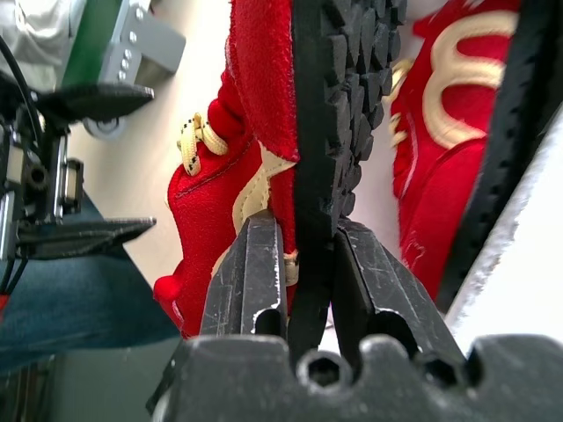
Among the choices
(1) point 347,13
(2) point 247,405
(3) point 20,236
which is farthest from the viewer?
(3) point 20,236

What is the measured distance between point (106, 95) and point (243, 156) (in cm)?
17.8

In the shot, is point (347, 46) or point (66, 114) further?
point (66, 114)

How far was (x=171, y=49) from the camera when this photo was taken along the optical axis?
364 mm

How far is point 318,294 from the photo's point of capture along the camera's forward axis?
8.9 centimetres

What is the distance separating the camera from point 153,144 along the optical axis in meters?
0.375

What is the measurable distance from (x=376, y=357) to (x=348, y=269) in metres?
0.024

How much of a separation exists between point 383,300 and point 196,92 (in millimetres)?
336

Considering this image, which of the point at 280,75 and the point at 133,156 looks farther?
the point at 133,156

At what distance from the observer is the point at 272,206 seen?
0.088m

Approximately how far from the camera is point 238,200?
0.390ft

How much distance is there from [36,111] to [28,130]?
0.016 m

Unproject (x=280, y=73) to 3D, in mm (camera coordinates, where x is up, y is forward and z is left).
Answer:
(28, 72, 0)

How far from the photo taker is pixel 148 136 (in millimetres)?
382

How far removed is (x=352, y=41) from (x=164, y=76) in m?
0.360

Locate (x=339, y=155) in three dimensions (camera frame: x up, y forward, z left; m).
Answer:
(0.012, 0.078, -0.013)

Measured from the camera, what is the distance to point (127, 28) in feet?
1.065

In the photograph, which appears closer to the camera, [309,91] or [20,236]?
[309,91]

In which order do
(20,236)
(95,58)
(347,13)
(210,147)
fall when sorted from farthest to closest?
(95,58)
(20,236)
(210,147)
(347,13)

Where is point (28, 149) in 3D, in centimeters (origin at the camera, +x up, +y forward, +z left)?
(3.9, 22.3, 16.3)

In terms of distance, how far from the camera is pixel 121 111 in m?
0.277

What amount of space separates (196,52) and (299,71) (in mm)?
335

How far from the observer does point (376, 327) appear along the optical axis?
6.2 cm
